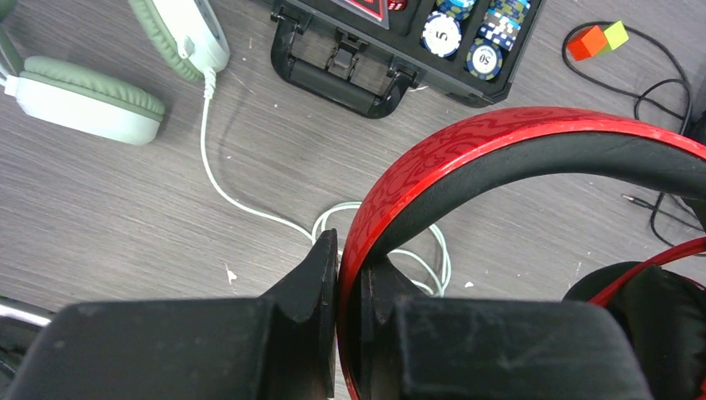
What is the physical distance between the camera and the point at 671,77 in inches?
18.13

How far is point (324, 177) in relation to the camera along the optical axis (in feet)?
1.30

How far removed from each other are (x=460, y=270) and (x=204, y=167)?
0.32 metres

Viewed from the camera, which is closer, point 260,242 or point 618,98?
point 260,242

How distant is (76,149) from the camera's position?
13.88 inches

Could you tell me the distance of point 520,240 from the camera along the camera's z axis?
44.8cm

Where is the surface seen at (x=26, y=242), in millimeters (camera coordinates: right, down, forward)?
(-325, 40, 354)

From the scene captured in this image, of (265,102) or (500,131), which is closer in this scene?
(500,131)

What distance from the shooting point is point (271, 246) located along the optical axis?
0.40m

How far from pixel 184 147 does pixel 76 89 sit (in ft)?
0.38

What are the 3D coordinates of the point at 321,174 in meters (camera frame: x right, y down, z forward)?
(-0.034, -0.030, 0.396)

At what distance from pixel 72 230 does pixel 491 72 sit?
45.6 centimetres

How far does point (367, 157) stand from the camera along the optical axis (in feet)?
1.32

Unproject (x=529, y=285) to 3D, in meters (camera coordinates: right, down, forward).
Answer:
(0.225, 0.106, 0.457)

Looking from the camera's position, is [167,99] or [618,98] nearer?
[167,99]

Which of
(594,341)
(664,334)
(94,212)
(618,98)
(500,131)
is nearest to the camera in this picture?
(594,341)

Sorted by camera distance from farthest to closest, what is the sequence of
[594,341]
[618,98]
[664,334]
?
[618,98] → [664,334] → [594,341]

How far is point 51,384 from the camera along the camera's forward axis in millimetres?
31

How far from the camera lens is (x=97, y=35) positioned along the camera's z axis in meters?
0.34

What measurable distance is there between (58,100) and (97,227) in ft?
0.50

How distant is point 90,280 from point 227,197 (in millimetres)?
168

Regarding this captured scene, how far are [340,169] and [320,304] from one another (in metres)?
0.33

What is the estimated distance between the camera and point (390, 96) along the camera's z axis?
367mm
